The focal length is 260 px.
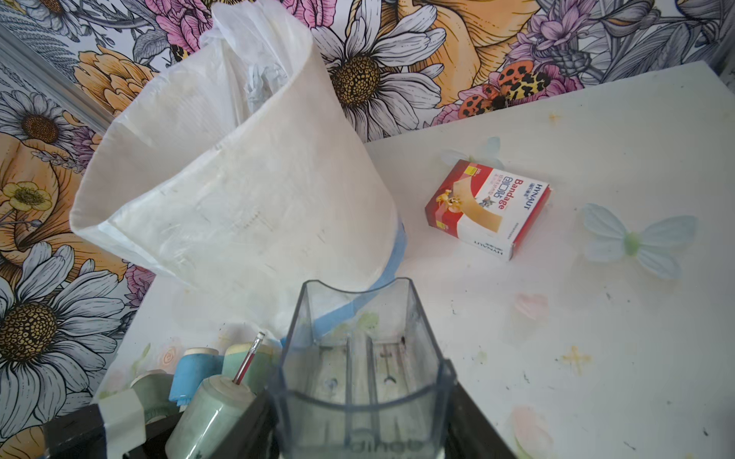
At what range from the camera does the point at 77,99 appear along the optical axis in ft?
1.909

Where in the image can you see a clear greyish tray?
[358, 358]

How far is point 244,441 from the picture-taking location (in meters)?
0.063

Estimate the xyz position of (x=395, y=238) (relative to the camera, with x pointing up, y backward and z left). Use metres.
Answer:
(0.001, -0.300, -0.040)

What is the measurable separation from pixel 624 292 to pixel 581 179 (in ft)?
0.529

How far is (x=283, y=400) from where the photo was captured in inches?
2.94

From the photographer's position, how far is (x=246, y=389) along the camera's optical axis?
252mm

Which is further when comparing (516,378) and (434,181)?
(434,181)

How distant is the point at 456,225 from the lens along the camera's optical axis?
373 millimetres

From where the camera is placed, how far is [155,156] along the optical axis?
0.325 m

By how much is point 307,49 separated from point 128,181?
0.801 feet

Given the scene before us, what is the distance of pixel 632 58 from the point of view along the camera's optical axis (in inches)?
16.52

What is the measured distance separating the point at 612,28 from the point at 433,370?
572mm

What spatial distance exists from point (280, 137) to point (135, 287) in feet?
2.462

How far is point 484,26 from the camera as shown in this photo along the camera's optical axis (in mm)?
404

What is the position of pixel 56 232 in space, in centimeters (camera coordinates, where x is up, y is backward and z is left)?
(1.5, -55.0, 65.2)

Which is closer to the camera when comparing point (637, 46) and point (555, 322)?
point (555, 322)
